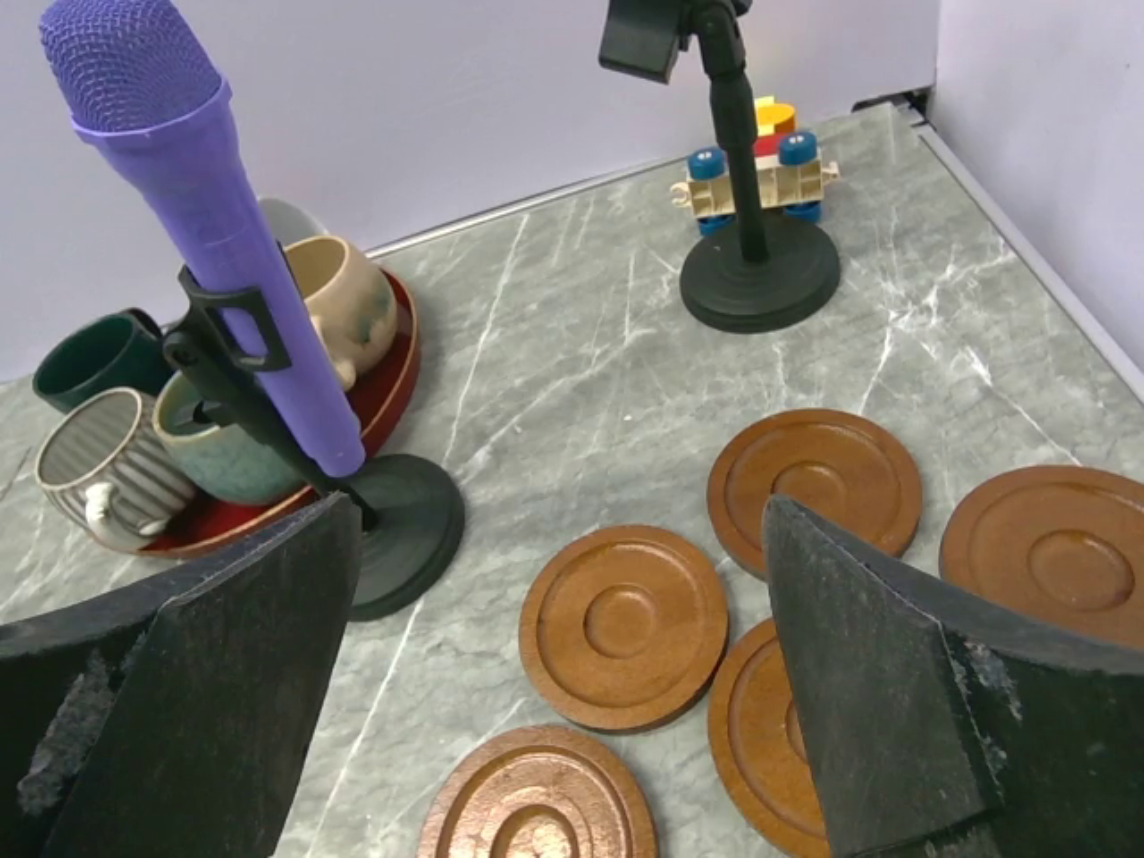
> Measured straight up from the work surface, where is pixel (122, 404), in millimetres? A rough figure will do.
69 millimeters
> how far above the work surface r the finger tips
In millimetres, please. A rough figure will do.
223 millimeters
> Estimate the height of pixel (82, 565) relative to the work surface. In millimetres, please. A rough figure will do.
0 millimeters
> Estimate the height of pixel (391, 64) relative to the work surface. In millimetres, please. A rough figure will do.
141 millimeters
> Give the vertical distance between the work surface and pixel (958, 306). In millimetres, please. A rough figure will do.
0 millimeters
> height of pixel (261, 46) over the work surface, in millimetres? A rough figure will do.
187 millimeters
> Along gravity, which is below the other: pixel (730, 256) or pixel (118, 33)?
pixel (730, 256)
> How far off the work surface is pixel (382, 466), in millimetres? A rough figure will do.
17 millimeters
